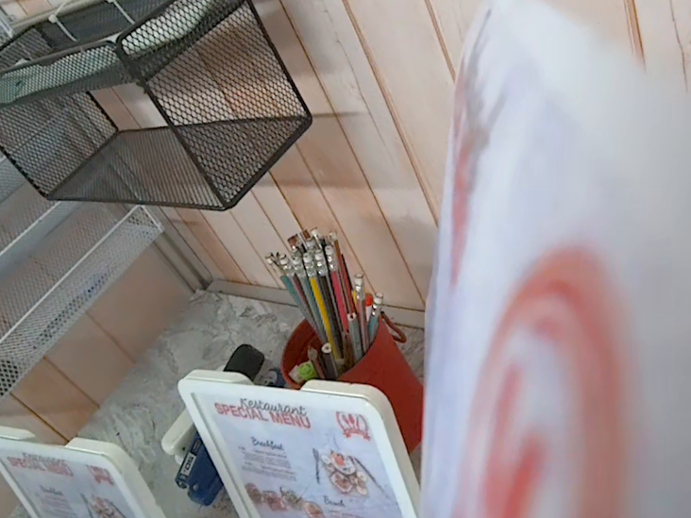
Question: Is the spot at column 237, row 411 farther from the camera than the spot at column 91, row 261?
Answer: No.

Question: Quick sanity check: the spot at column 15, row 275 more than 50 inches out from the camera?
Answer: No.

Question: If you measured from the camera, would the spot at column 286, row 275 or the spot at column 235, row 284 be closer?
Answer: The spot at column 286, row 275.

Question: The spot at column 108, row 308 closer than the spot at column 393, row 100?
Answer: No.

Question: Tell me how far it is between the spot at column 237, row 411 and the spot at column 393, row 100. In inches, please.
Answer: ~10.6 inches.

